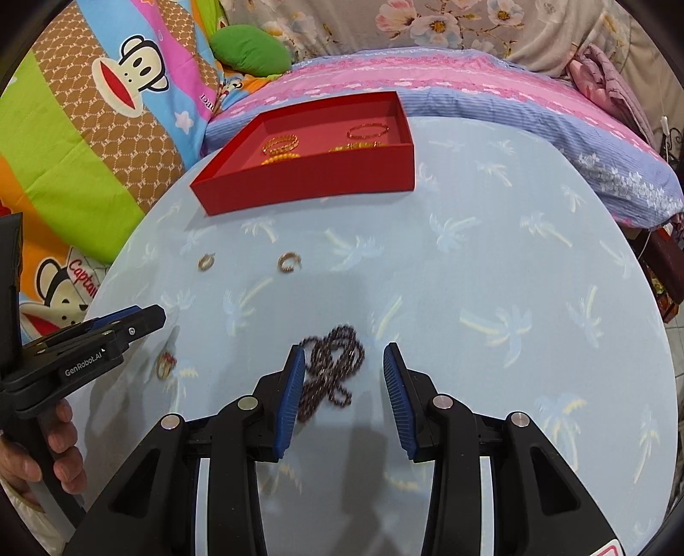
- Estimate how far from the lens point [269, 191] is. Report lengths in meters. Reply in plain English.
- The camera is separated from point [269, 191] by 0.251m.
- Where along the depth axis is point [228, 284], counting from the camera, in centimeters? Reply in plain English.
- Point [228, 284] has a depth from the camera of 21.1cm.
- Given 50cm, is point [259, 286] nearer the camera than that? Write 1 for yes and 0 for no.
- 1
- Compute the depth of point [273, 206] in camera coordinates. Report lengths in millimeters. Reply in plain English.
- Seen from the camera, point [273, 206] lies at a depth of 262mm.
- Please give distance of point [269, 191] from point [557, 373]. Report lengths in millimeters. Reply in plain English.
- distance from point [269, 191] to point [557, 373] is roughly 289mm
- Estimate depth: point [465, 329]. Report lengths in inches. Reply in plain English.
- Relative to the camera, point [465, 329] sits at a depth of 5.9in.
